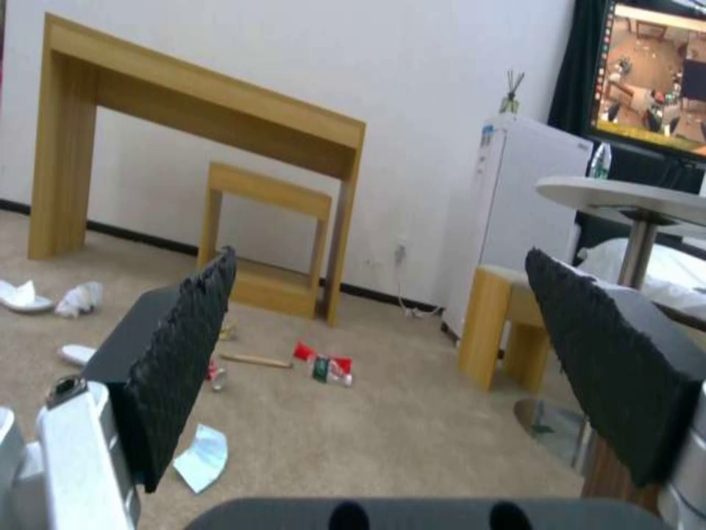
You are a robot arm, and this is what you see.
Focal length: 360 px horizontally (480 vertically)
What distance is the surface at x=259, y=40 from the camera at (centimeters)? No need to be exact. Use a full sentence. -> The camera is separated from the surface at x=259, y=40 by 207 centimeters.
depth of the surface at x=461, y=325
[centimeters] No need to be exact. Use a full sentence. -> The distance from the camera to the surface at x=461, y=325 is 200 centimeters.
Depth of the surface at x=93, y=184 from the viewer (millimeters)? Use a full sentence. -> Looking through the camera, the surface at x=93, y=184 is about 2037 millimeters away.
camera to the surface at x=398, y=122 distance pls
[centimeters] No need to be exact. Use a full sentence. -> From the viewpoint of this photo, the surface at x=398, y=122 is 229 centimeters away.
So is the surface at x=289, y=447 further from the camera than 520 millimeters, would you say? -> yes
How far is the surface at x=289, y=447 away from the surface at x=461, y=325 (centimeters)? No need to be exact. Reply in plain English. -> Straight-line distance, the surface at x=289, y=447 to the surface at x=461, y=325: 135 centimeters.
